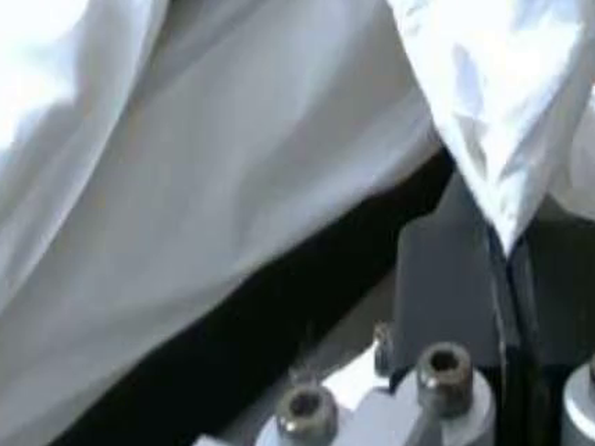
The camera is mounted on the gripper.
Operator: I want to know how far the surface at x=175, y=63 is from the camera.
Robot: It's 64.4 cm away.
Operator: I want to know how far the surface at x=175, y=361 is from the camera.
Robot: It's 71.5 cm away.
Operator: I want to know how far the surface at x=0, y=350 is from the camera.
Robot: It's 58.2 cm away.
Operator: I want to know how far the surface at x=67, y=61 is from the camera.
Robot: It's 56.1 cm away.
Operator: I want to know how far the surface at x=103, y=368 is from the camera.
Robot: It's 64.3 cm away.
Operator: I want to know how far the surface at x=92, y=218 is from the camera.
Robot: It's 61.0 cm away.
